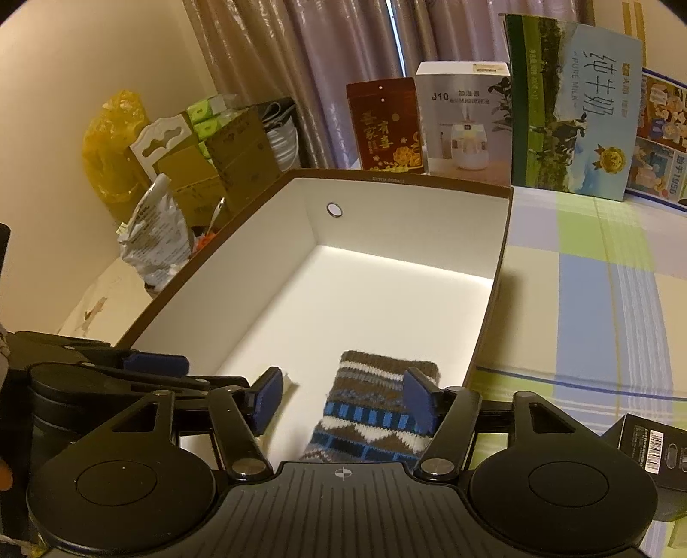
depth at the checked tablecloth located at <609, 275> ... 28.0 cm
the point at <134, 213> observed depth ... 79.9 cm
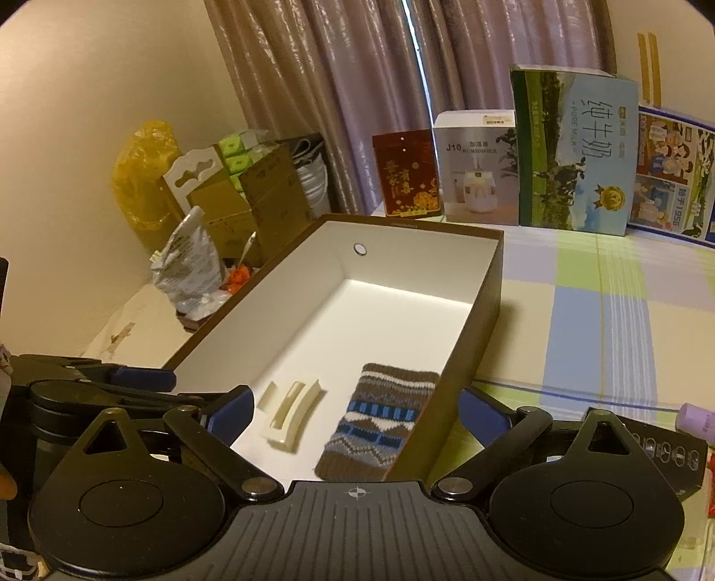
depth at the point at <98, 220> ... 110.6 cm
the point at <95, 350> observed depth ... 109.4 cm
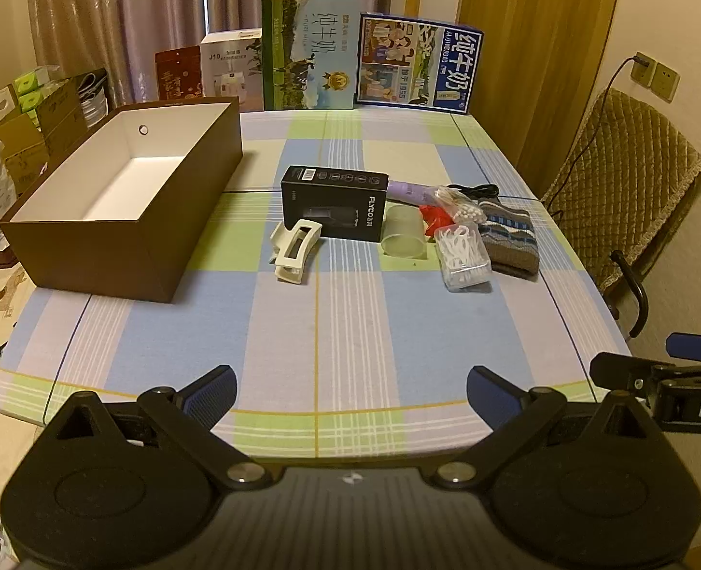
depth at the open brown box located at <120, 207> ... 47.6 cm
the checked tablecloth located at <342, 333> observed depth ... 36.1 cm
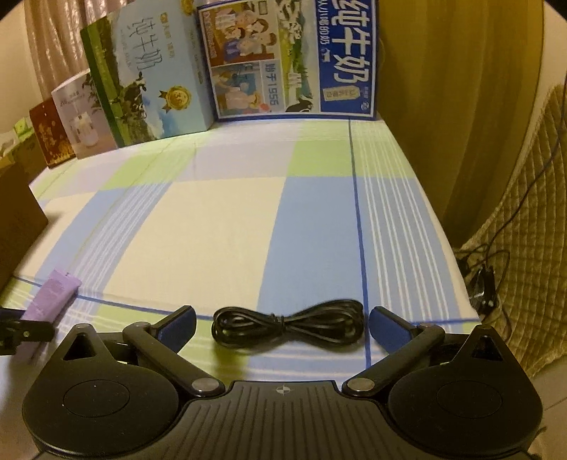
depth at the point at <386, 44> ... 36.4 cm
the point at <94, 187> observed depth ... 33.6 cm
